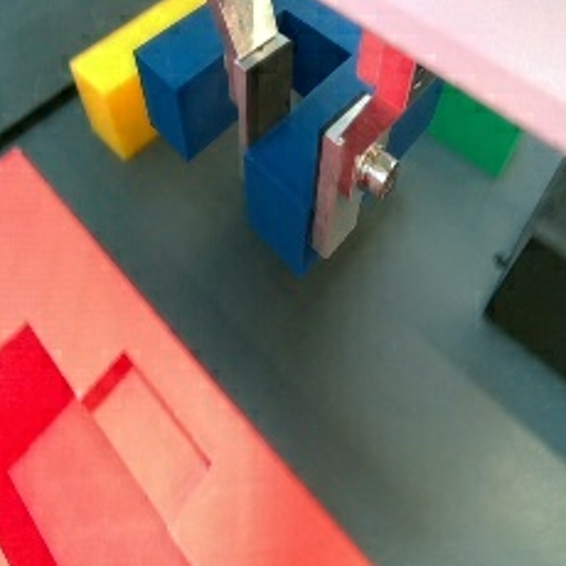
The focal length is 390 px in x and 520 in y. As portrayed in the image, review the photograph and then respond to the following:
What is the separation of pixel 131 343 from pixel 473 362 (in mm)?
152

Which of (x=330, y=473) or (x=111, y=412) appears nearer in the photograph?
(x=111, y=412)

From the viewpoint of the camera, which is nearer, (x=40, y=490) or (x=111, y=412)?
(x=111, y=412)

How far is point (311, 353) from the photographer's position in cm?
18.4

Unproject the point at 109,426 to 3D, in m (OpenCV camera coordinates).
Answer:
(-0.056, 0.035, 0.122)

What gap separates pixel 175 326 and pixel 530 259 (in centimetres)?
15.9

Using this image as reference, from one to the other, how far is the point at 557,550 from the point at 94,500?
178mm

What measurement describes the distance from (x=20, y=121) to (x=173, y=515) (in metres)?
0.241

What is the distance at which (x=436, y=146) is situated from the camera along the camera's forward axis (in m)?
0.249

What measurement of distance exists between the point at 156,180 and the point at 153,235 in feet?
0.107

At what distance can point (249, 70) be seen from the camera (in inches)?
5.23

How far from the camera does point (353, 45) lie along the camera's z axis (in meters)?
0.185

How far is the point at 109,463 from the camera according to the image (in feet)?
0.495

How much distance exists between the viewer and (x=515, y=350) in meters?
0.187

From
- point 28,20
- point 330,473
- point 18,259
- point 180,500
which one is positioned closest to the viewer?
point 180,500

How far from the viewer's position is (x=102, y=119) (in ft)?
0.744

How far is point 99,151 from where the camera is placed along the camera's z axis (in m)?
0.241

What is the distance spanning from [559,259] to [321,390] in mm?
104

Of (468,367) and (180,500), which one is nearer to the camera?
(180,500)

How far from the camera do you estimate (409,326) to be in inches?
7.54

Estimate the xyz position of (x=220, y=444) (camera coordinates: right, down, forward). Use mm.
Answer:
(-18, 35, 111)

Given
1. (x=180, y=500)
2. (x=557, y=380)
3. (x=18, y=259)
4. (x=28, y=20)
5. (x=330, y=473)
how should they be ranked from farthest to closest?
(x=28, y=20), (x=557, y=380), (x=330, y=473), (x=18, y=259), (x=180, y=500)

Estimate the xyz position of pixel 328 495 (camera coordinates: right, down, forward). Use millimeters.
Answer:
(18, 65, 157)
